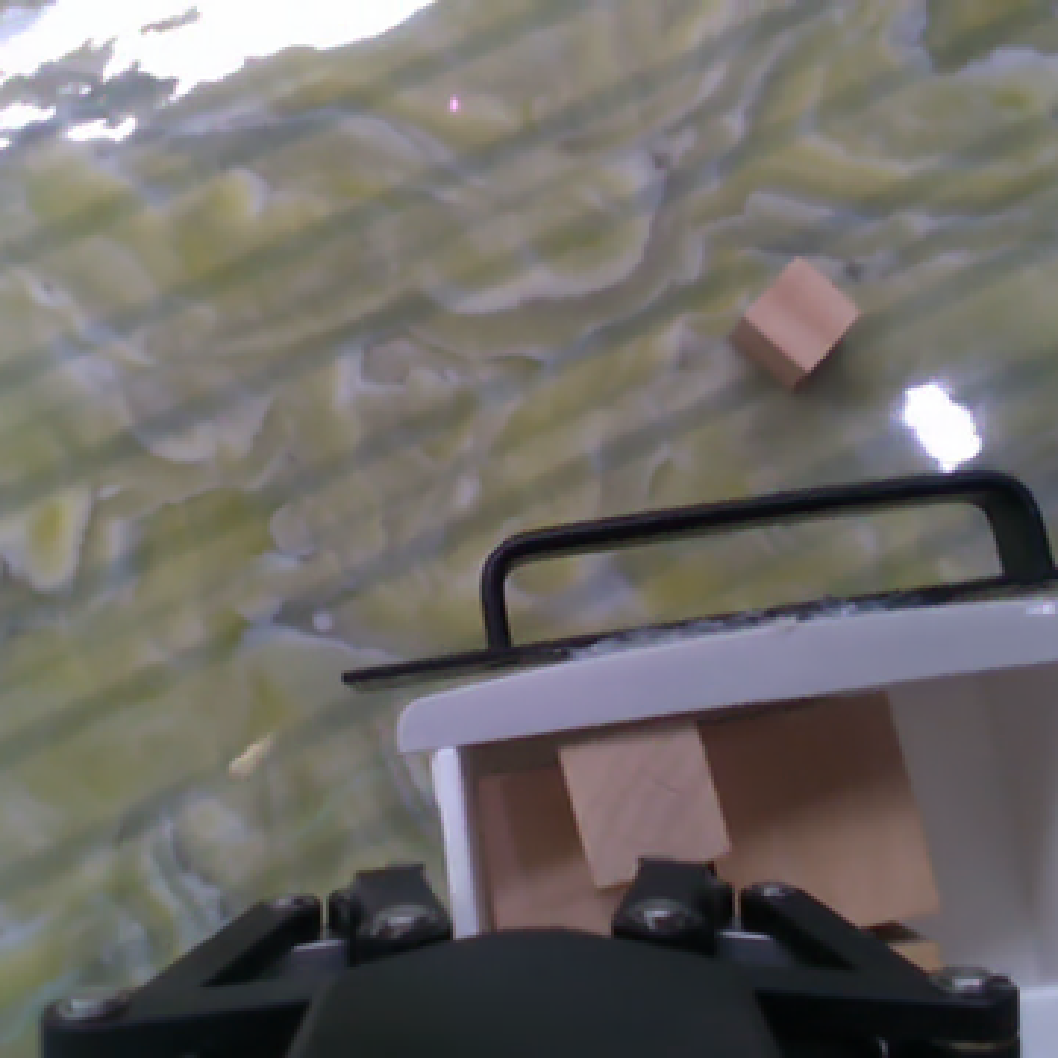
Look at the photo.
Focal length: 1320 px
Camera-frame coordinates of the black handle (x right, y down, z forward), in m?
[0.113, -0.007, 0.346]

